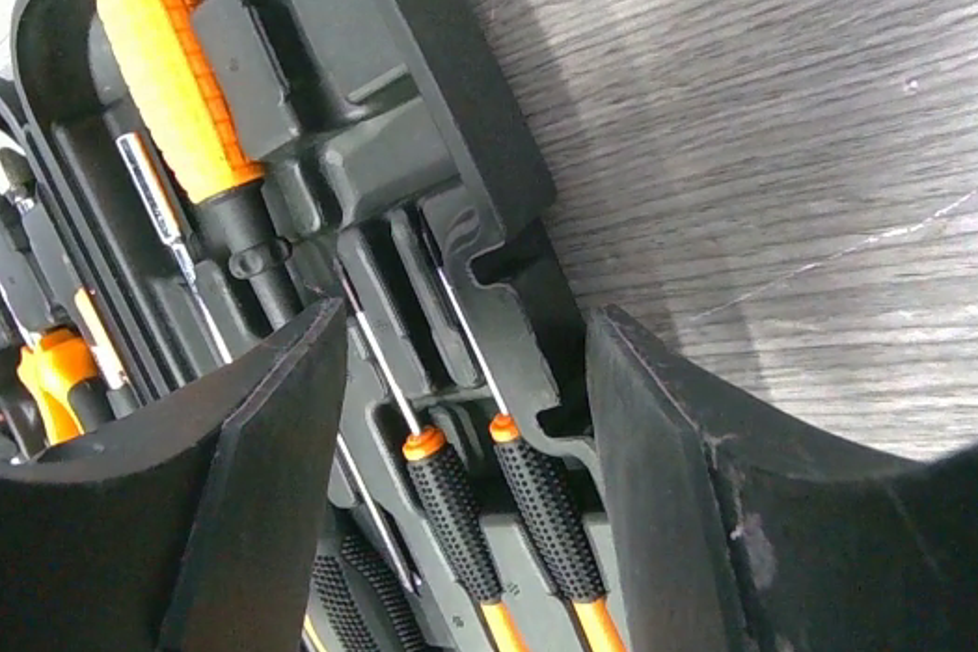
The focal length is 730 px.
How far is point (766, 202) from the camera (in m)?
0.14
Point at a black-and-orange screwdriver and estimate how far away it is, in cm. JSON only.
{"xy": [433, 462], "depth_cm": 17.2}
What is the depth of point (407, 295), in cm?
16.4
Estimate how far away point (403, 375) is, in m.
0.17
